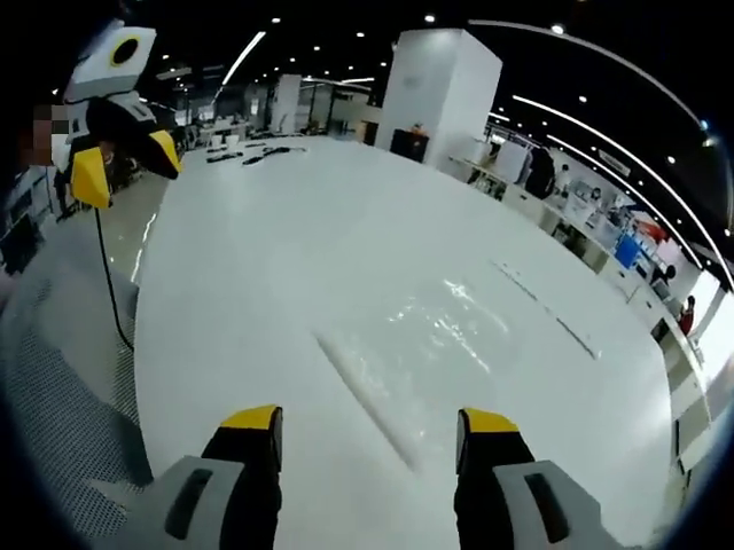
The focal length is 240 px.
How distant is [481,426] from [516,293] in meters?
0.364

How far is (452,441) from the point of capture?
0.579ft

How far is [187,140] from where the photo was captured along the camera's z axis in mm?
3165

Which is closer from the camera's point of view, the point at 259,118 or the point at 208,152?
the point at 208,152

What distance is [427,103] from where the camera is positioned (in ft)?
6.761

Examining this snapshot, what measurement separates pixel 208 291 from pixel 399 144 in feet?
9.125

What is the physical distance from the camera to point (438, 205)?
62.9cm

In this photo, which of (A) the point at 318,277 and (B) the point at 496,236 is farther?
(B) the point at 496,236

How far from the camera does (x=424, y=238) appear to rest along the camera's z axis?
1.460ft

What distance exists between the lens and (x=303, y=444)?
15.8cm

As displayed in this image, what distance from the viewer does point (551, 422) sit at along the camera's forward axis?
0.632 ft

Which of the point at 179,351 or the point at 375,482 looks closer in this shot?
the point at 375,482

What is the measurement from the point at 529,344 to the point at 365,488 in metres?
0.280

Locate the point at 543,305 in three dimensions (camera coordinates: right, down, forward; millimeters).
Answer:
(323, 18, 364)

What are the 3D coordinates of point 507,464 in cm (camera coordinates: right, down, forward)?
(4.6, 5.6, 5.6)

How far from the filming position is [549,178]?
5.298 ft

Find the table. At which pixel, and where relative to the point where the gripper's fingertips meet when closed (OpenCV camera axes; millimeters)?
(287, 252), offset (-128, -118, 208)

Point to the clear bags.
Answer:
(442, 327)

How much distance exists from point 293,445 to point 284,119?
6420 millimetres
